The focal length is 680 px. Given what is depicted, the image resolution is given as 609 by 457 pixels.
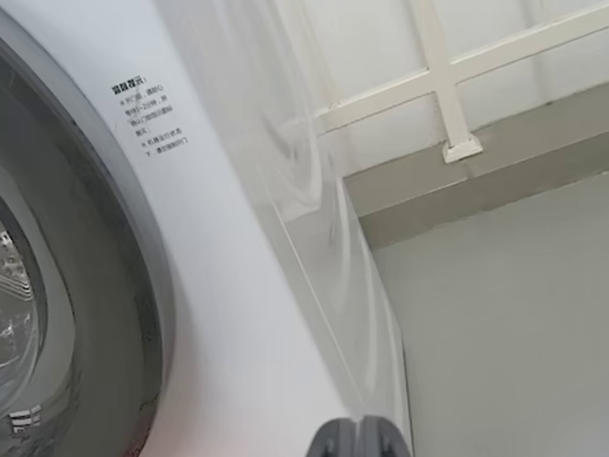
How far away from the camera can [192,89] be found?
421 millimetres

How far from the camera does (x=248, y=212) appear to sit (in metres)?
0.448

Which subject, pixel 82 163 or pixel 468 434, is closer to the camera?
pixel 82 163

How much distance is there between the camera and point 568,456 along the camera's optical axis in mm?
635

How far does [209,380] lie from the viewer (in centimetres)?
50.3

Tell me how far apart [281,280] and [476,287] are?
1.930 ft

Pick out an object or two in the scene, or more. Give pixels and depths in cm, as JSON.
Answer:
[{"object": "white railing", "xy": [447, 83], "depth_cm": 119.7}]

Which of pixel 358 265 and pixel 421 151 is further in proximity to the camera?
pixel 421 151

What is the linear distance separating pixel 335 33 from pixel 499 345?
65.3cm

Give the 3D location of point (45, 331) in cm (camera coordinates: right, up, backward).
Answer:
(-18.2, -7.2, -47.1)

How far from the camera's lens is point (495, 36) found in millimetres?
1235

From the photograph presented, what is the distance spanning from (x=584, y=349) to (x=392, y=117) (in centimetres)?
64.1

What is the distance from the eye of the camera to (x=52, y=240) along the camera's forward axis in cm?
42.3

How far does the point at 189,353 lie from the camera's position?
49.3cm

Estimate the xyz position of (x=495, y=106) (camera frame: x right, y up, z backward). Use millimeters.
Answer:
(366, 232, -1319)

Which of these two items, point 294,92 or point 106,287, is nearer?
point 106,287

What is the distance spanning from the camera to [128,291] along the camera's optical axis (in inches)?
16.77

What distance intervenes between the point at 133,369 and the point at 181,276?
0.234 feet
